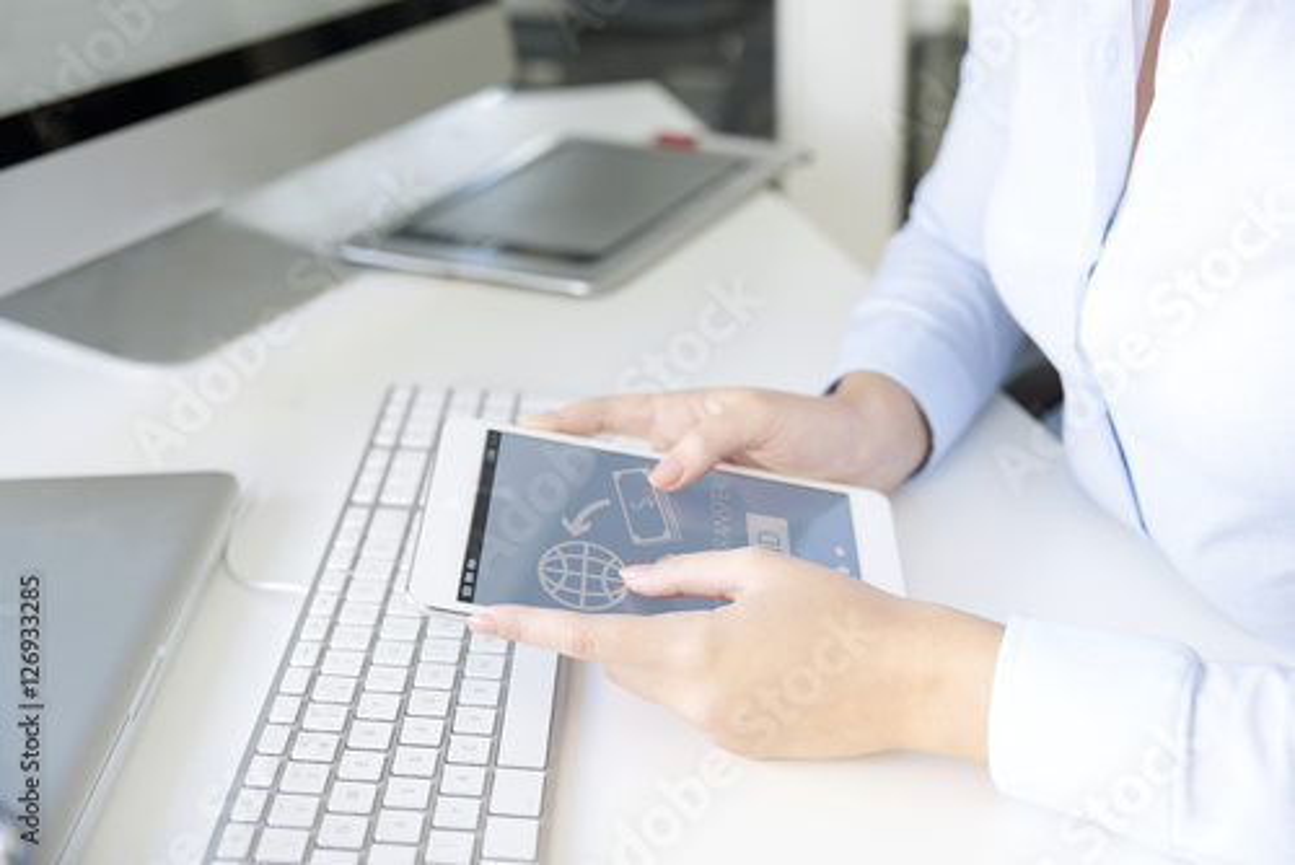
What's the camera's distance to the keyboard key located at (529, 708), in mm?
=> 686
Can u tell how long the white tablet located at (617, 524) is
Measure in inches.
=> 7.5
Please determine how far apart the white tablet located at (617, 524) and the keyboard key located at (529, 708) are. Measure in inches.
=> 3.4
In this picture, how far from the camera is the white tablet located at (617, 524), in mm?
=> 731
